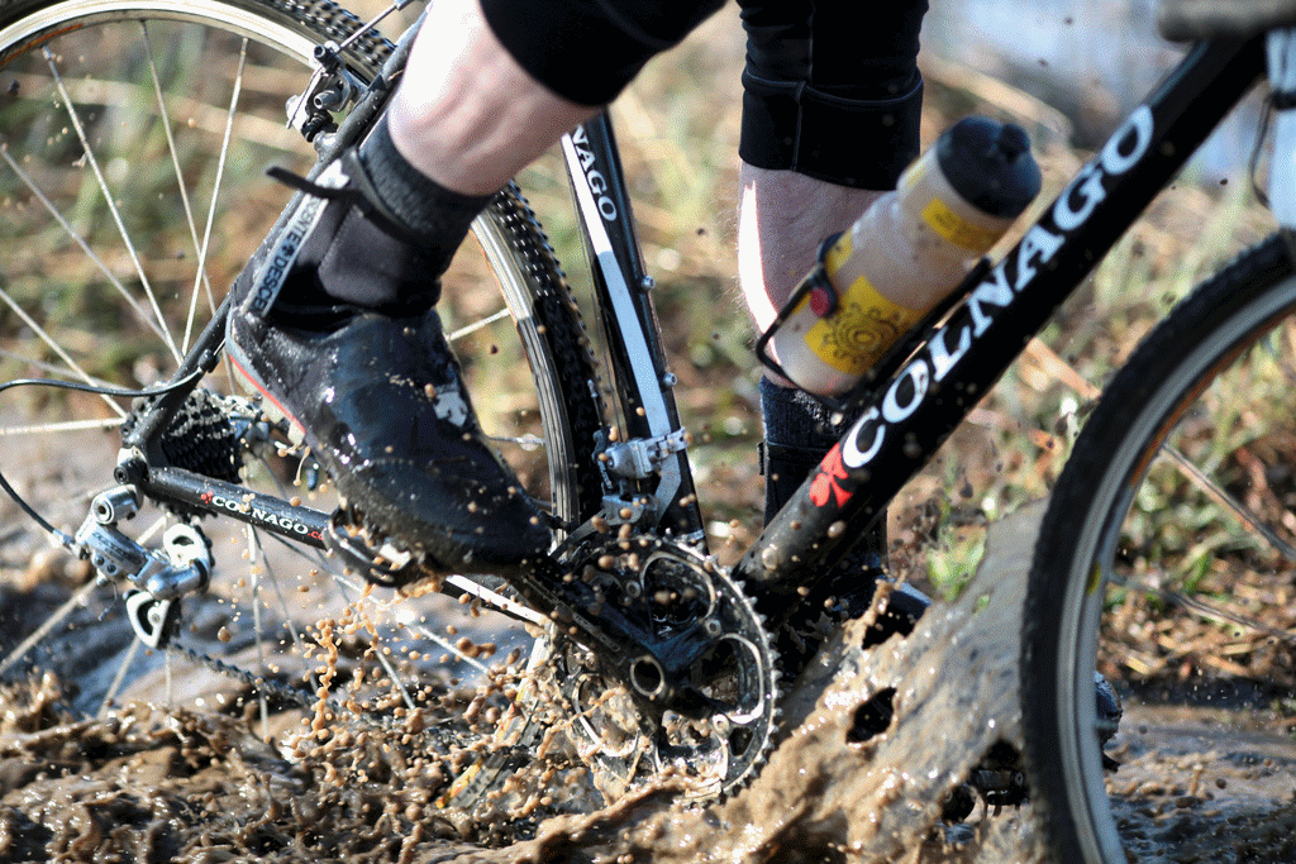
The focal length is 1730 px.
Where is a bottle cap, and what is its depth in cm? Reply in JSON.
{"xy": [989, 165], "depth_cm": 113.4}
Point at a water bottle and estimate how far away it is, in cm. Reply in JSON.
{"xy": [906, 254], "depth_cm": 117.3}
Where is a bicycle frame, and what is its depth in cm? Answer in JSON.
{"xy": [880, 402], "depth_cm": 122.3}
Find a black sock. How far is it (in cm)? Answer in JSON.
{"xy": [382, 251], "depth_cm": 119.9}
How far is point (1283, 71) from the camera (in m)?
1.016
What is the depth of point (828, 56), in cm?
132.3
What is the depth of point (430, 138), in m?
1.158
